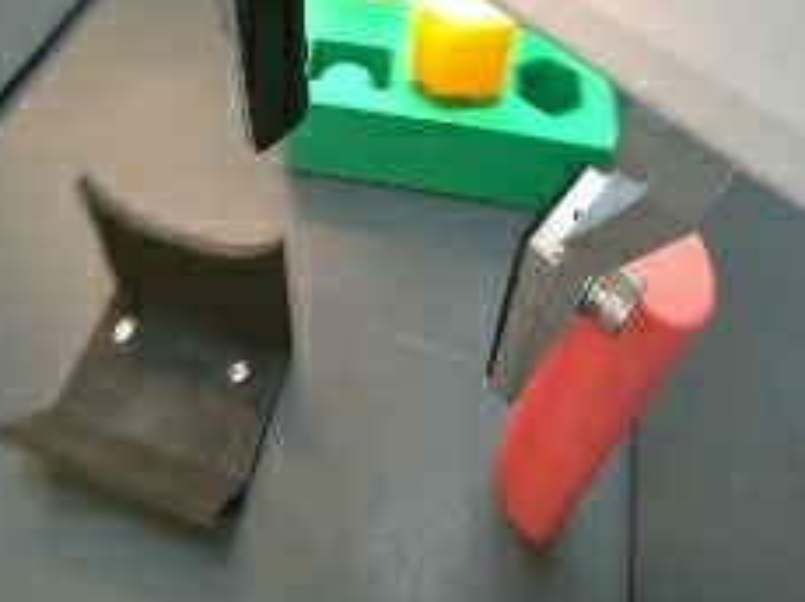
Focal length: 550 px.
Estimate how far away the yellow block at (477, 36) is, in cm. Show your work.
Real size: about 6.6 cm
Edges: (411, 36), (516, 36)
Apparent size = 516 - 411 = 105 px
Depth = focal length * real size / apparent size = 550 * 6.6 / 105 = 34.6 cm
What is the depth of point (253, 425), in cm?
31.1
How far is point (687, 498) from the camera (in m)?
0.276
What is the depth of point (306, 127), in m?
0.385
